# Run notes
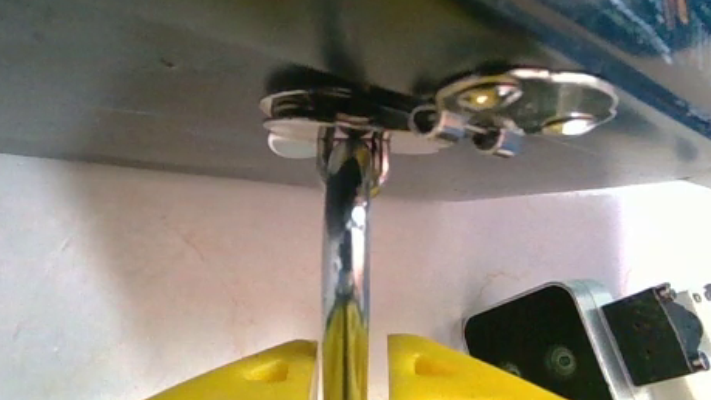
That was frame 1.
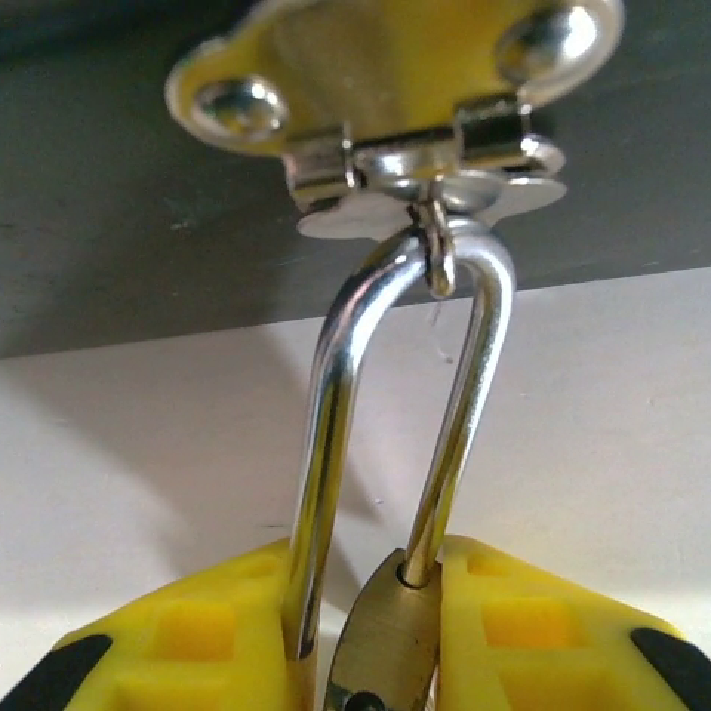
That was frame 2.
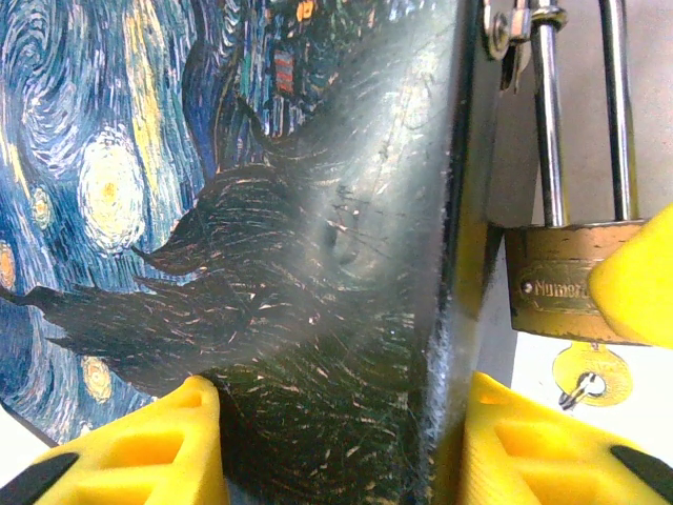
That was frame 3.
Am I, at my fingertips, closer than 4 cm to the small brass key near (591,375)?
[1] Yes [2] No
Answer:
2
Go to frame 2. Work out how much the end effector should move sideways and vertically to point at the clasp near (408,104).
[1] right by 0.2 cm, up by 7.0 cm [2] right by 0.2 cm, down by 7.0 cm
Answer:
1
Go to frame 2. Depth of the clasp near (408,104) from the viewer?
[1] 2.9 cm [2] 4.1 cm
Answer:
2
